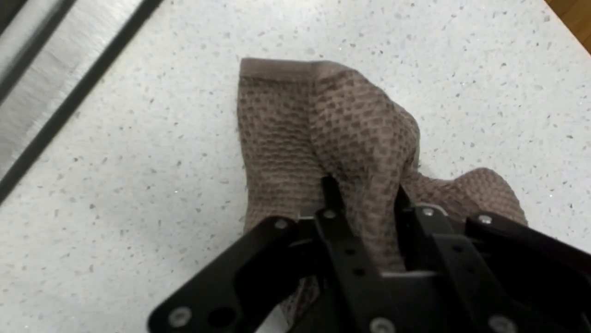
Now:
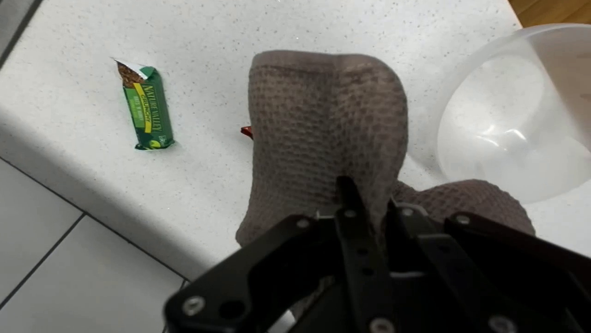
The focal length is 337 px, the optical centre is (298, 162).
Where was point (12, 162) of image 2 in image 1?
out of view
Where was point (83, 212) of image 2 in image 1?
out of view
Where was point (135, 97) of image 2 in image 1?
out of view
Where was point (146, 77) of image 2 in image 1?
out of view
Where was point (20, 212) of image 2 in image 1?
out of view
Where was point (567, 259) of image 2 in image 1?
on the gripper
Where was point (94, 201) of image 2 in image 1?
out of view
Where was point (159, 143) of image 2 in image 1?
out of view
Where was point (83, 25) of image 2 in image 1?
out of view
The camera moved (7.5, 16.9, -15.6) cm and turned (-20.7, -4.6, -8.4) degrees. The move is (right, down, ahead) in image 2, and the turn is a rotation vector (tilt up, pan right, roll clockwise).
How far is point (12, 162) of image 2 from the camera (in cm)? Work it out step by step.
Same point in image 1: out of view, so can't triangulate
Depth by eye: about 49.6 cm
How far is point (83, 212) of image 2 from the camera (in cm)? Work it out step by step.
Same point in image 1: out of view, so can't triangulate
Depth by eye: about 53.6 cm
